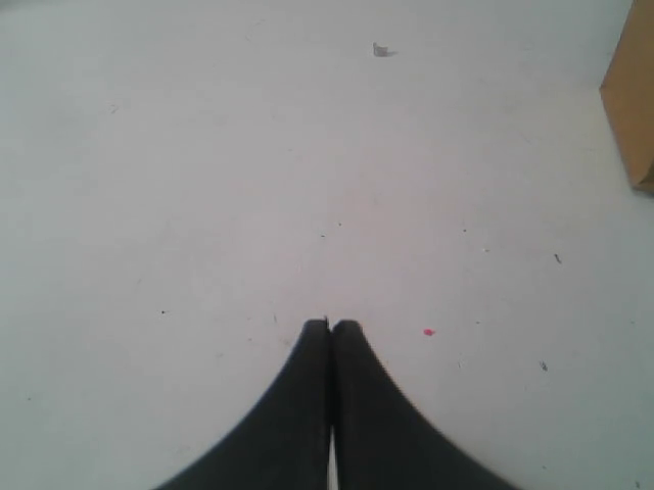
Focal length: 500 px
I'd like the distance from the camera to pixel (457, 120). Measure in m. approx. 0.353 meters
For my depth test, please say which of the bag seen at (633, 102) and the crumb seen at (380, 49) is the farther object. the crumb
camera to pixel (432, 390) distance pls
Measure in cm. approx. 21.6 centimeters
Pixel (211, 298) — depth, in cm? approx. 26.0 centimeters
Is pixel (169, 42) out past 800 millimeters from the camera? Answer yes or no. no
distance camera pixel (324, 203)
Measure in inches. approx. 12.0 inches
